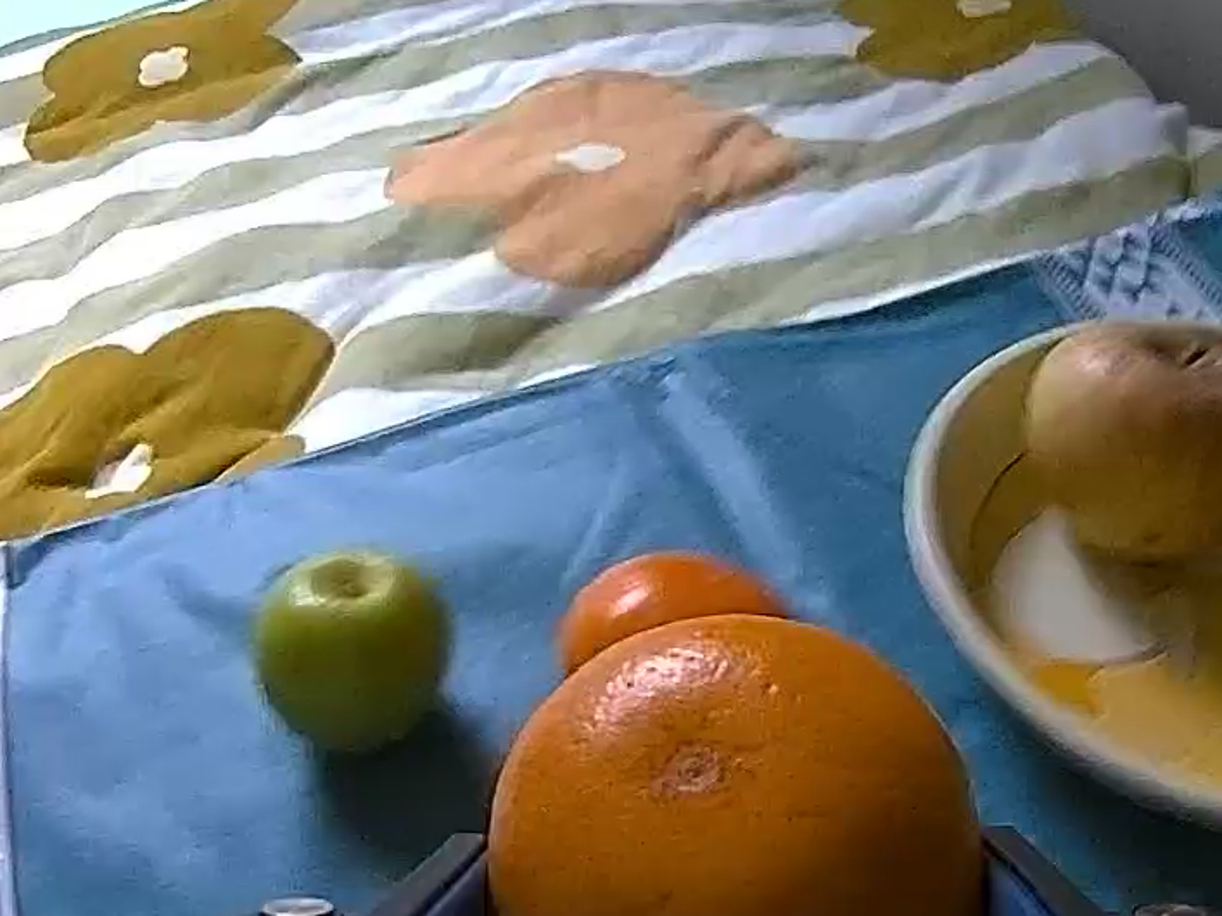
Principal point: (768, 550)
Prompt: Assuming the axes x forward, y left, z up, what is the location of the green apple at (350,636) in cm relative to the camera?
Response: (30.6, 9.4, -1.7)

